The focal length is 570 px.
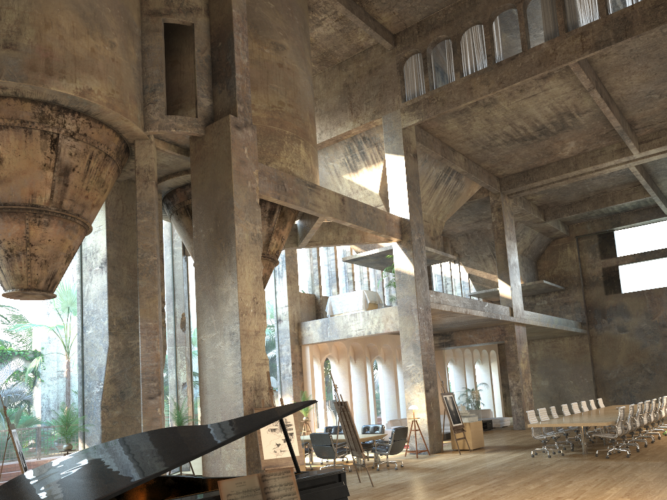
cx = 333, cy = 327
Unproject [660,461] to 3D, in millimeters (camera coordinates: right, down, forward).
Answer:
(6217, 2545, 10873)

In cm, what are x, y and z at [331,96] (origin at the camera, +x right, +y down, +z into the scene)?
(-7, -698, 1732)

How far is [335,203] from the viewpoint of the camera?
13.2m

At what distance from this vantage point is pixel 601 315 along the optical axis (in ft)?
91.6

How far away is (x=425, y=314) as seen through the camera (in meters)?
15.4

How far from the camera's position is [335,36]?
15.9 m

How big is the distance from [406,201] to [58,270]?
30.0 feet

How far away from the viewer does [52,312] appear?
45.2 m

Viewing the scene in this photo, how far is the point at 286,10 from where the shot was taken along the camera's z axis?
42.2 ft

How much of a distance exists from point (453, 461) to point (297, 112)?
8.55 meters

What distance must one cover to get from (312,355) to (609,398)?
1697 centimetres

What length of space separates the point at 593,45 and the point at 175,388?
1359 inches

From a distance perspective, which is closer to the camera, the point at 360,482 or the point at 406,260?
the point at 360,482

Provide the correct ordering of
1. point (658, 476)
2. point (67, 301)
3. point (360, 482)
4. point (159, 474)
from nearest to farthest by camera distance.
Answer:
point (159, 474) → point (658, 476) → point (360, 482) → point (67, 301)

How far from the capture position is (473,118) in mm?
16578

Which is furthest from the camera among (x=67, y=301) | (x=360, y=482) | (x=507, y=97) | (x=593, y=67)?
(x=67, y=301)

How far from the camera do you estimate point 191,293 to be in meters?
56.2

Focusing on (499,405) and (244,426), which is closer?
(244,426)

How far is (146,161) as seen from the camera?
10.0 m

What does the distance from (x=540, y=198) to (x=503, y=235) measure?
4235mm

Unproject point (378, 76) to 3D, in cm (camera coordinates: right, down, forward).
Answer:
(129, -713, 1626)

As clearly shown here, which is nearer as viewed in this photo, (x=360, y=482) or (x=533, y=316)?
(x=360, y=482)

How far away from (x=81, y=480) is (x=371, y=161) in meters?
16.3
